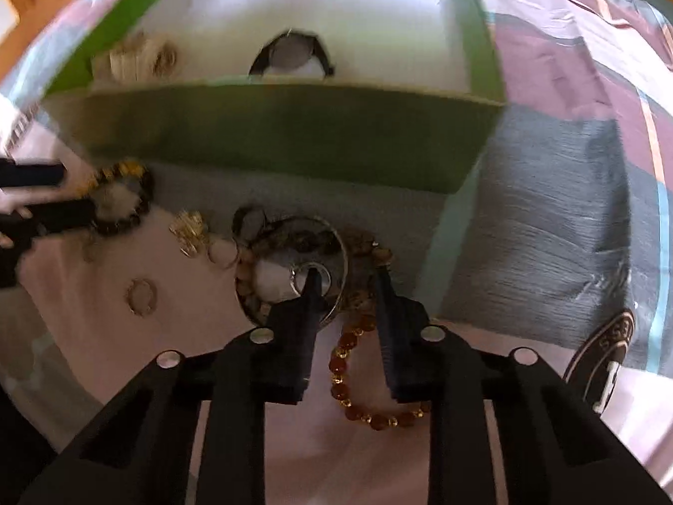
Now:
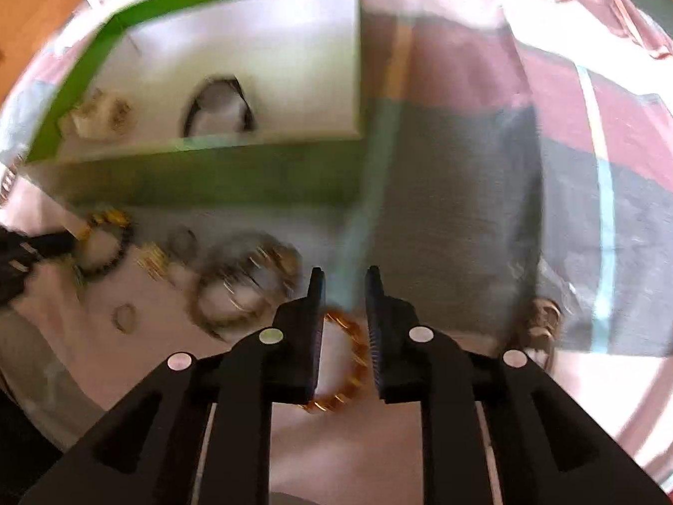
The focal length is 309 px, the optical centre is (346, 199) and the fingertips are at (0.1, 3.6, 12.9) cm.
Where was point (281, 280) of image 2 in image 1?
[368, 266]
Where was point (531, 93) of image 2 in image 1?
[612, 107]
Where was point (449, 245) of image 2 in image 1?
[540, 248]
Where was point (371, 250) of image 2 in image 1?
[466, 246]
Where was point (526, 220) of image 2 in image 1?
[612, 231]
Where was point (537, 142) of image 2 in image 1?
[622, 155]
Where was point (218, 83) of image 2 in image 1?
[294, 37]
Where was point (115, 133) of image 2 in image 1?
[157, 79]
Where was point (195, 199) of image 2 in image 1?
[256, 162]
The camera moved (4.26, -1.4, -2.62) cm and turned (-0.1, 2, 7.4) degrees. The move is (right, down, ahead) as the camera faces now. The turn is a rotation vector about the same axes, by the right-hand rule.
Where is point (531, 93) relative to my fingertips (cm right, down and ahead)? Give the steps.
Same point in image 1: (612, 107)
Lens distortion: too large to triangulate
Depth by eye ≈ 18.8 cm
Right of the camera ≈ 13.6 cm
Down from the camera ≈ -7.8 cm
From the fingertips = (right, down, depth) - fingertips = (13.6, -7.8, 18.8) - (0.1, 3.6, 12.9) = (13.5, -11.4, 5.9) cm
Would the fingertips close on that exact spot? no
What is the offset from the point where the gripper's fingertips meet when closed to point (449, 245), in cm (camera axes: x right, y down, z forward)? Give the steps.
Same point in image 1: (540, 248)
Lens distortion: too large to triangulate
Depth by eye ≈ 17.5 cm
Right of the camera ≈ 6.1 cm
Down from the camera ≈ 2.8 cm
From the fingertips = (right, down, depth) - fingertips = (6.1, 2.8, 17.5) - (0.1, 3.6, 12.9) = (6.0, -0.8, 4.6) cm
Would the fingertips close on that exact spot? no
